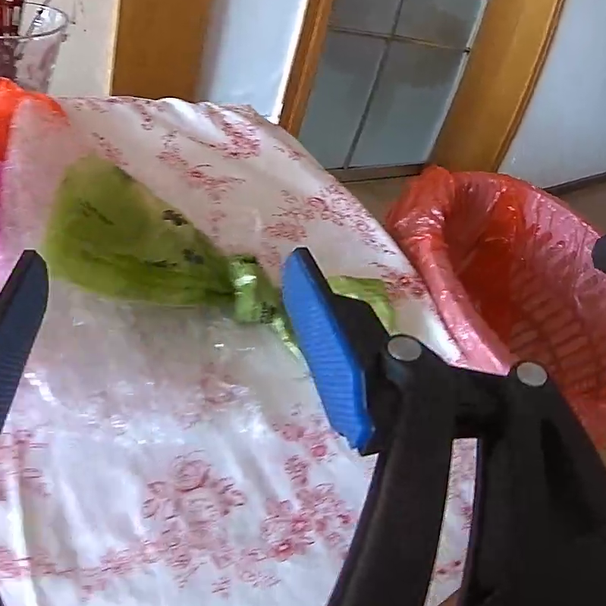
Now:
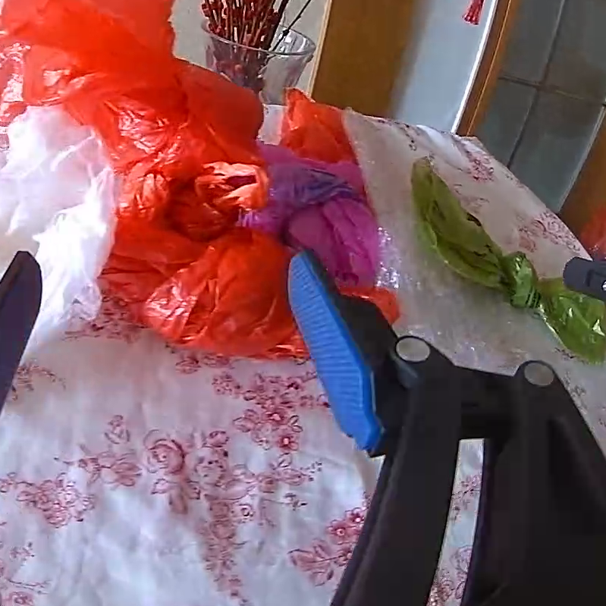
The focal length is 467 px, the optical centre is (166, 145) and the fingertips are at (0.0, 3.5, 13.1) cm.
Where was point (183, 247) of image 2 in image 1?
out of view
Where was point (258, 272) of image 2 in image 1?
out of view
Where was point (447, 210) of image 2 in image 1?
[117, 212]
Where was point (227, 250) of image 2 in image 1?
out of view
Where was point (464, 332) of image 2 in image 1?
[132, 367]
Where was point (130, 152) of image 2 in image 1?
out of view
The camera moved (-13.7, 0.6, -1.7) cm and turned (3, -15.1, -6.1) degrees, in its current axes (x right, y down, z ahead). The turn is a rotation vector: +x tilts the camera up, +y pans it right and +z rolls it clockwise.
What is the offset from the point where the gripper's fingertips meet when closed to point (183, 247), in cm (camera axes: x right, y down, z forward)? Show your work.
Same point in image 1: out of view, so can't triangulate
Depth ≈ 19.8 cm
Right of the camera = (x - centre x) · depth / focal length = (183 - 166) · 19.8 / 467 = 0.7 cm
Down from the camera = (y - centre y) · depth / focal length = (247 - 145) · 19.8 / 467 = 4.3 cm
Offset = (right, down, depth) - fingertips = (0.7, 4.3, 19.8) - (0.0, 3.5, 13.1) = (0.7, 0.8, 6.7) cm
Between the fingers? no
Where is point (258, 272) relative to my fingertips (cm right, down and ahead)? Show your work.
Same point in image 1: out of view, so can't triangulate
Depth ≈ 18.4 cm
Right of the camera ≈ 3.8 cm
Down from the camera ≈ 5.2 cm
Offset = (right, down, depth) - fingertips = (3.8, 5.2, 18.4) - (0.0, 3.5, 13.1) = (3.8, 1.7, 5.3) cm
Between the fingers? no
